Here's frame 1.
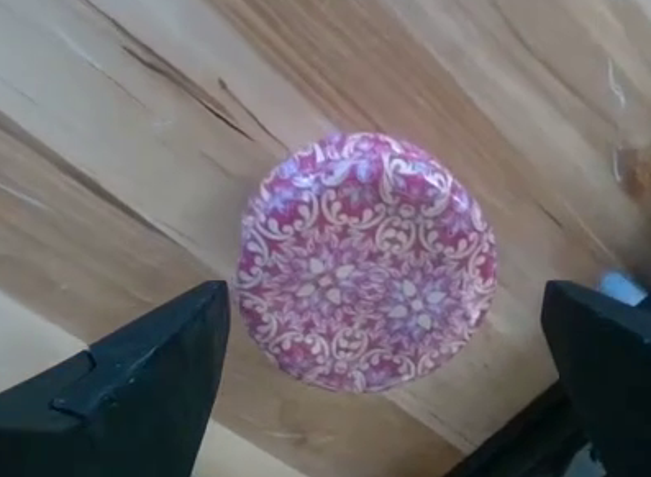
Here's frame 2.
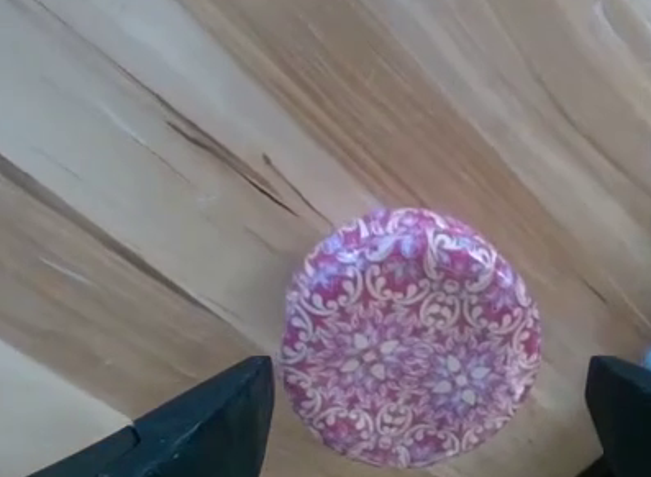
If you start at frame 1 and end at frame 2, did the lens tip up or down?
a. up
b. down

a.

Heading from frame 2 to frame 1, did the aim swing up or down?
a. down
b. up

a.

